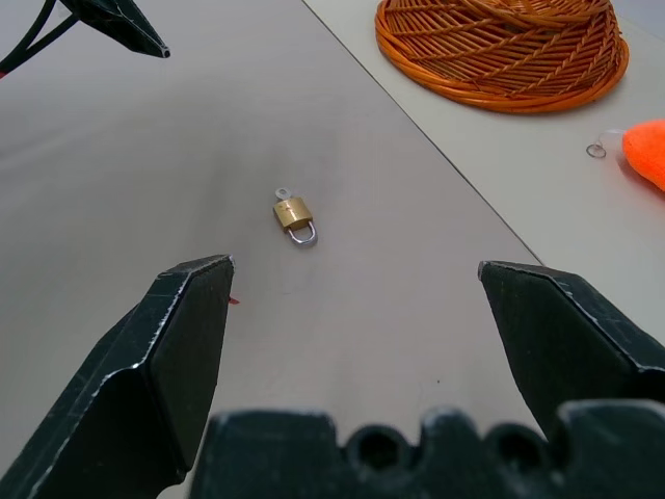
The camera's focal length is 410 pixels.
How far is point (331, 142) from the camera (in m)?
0.363
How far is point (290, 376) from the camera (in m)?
0.234
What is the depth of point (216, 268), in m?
0.091
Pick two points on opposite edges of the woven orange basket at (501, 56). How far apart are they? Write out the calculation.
Real size: about 27.3 cm
Edges: (387, 56), (628, 56)
Size in the image = 628 - 387 = 241 px
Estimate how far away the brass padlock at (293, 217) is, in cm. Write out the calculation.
Real size: about 2.2 cm
Edges: (281, 224), (308, 209)
Size in the image = sqrt((308 - 281)^2 + (224 - 209)^2) = 31 px
Depth = focal length * real size / size in the image = 410 * 2.2 / 31 = 29.1 cm
